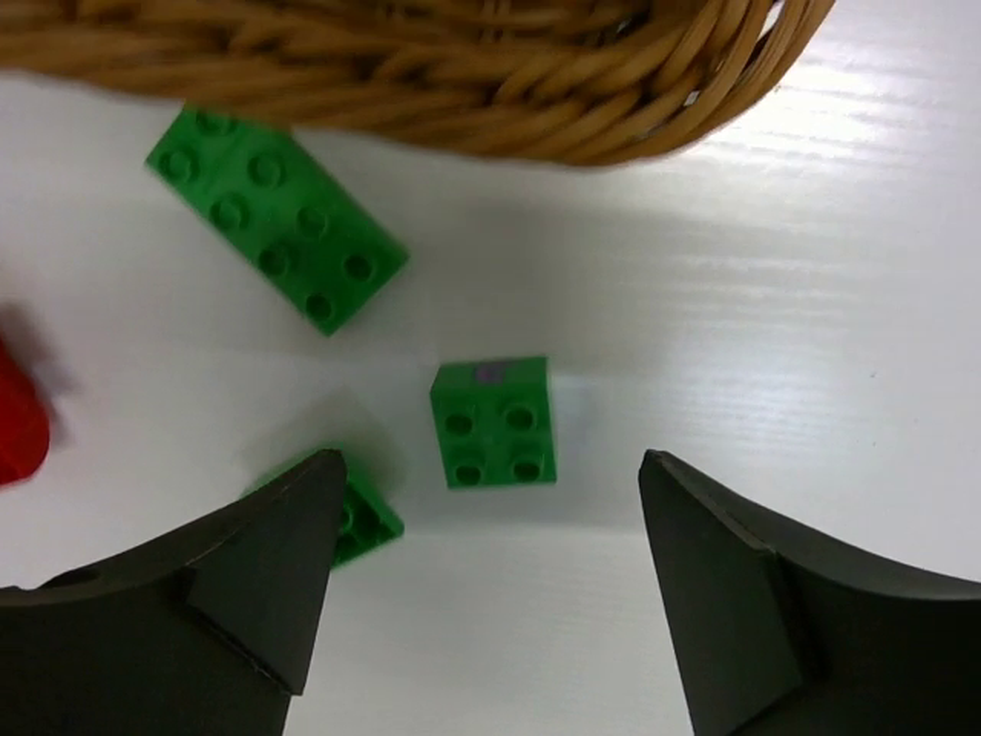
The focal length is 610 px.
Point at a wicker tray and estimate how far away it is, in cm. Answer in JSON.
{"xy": [584, 83], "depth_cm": 8.8}
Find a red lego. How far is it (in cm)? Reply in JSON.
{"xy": [25, 430], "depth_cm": 17.5}
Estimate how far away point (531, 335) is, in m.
0.17
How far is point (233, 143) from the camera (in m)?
0.14
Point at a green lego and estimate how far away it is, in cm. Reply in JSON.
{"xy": [247, 177], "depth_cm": 14.7}
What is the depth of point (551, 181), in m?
0.15
